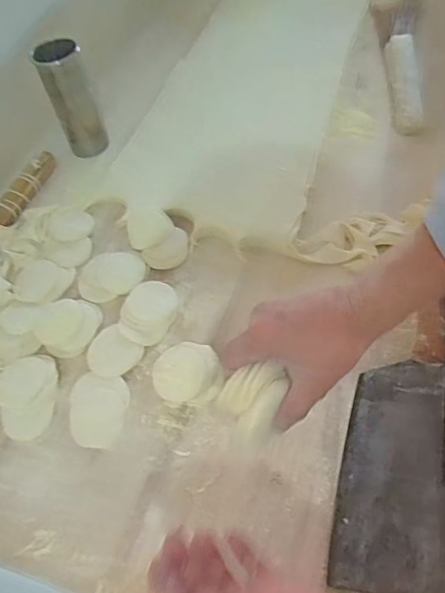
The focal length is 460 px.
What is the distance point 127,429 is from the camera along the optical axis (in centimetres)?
46.7

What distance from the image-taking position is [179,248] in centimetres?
58.4

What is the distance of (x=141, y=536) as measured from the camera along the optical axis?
0.410 m

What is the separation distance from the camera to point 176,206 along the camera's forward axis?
62.1 centimetres

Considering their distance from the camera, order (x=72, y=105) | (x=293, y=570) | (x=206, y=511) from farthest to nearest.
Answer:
(x=72, y=105) > (x=206, y=511) > (x=293, y=570)

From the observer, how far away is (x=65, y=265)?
23.12 inches

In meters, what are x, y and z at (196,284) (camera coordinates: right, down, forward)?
(-0.032, -0.015, 0.560)

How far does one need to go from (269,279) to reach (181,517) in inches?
10.99

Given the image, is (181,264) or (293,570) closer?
(293,570)

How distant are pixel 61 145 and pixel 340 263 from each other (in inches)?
19.15

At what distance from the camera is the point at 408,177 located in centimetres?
61.7

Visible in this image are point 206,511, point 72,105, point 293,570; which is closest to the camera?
point 293,570

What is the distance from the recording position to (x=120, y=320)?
0.523 m

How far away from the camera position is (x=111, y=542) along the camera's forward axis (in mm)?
411

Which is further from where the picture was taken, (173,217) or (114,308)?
(173,217)

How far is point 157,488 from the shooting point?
432 mm

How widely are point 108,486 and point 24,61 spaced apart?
1.953ft

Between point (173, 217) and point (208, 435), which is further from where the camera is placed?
point (173, 217)

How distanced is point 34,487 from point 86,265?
26.2 centimetres

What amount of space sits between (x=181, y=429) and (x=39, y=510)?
0.151 meters

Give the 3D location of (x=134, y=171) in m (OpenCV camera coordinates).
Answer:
(-0.133, -0.188, 0.685)

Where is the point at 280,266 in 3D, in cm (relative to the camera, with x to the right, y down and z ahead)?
(7.2, -3.7, 56.5)

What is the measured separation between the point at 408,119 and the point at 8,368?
0.643 metres
